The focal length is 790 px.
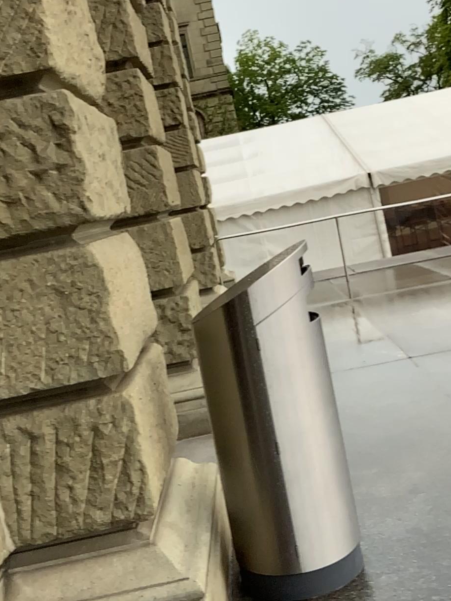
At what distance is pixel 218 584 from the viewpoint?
2.90 m

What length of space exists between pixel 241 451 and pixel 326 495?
359 millimetres

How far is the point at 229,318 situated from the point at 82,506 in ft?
2.65

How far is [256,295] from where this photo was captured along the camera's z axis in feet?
9.34

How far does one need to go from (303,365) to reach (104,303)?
2.58 feet

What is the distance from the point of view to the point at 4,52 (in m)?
2.51

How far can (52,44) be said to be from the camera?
2.63m

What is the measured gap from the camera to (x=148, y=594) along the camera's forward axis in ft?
8.62

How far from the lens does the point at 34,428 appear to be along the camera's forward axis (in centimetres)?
267

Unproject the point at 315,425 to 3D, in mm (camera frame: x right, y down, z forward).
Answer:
(336, 466, 2979)

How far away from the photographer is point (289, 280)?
2909 millimetres

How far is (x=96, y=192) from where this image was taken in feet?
8.81

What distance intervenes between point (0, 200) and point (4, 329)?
0.42 metres

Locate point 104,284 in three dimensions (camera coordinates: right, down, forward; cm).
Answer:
(-41, -5, 269)

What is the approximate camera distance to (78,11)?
9.64 feet

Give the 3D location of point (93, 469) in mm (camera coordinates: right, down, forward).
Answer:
(-436, 557, 2685)
